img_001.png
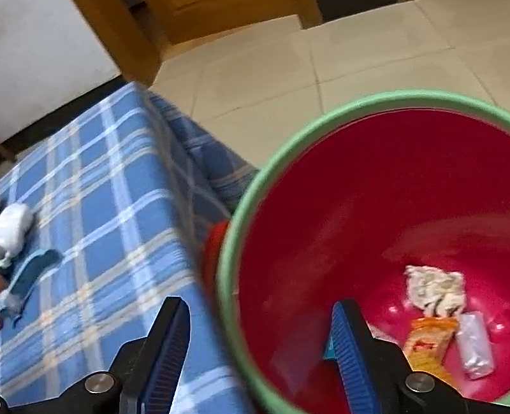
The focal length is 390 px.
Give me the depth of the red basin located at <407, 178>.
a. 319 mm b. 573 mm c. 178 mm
a
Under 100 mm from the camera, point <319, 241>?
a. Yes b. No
b
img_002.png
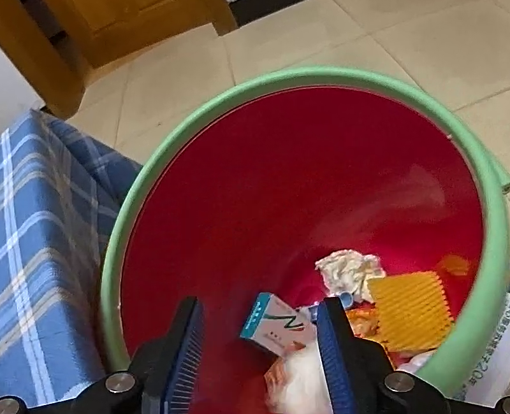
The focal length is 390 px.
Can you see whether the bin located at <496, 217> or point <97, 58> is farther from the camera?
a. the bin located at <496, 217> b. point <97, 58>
b
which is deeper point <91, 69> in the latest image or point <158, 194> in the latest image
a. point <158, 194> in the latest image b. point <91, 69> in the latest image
b
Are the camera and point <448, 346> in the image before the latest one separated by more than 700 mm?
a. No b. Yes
a
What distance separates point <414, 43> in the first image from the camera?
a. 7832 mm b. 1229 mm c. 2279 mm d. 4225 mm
b
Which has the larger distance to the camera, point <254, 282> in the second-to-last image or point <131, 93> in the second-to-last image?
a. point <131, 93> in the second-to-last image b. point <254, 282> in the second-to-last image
a
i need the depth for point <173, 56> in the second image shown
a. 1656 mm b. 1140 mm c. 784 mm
a
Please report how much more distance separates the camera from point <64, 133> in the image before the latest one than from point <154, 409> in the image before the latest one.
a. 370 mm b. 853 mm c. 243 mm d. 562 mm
a
